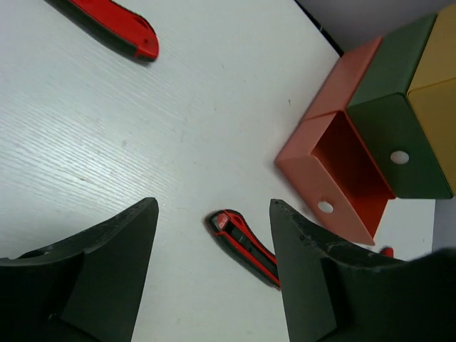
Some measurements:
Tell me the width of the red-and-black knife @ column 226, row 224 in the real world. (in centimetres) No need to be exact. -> 3
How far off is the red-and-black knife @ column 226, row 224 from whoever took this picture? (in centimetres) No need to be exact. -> 32
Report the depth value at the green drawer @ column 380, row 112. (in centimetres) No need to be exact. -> 34
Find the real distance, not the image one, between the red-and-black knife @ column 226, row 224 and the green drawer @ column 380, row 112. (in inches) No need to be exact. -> 9
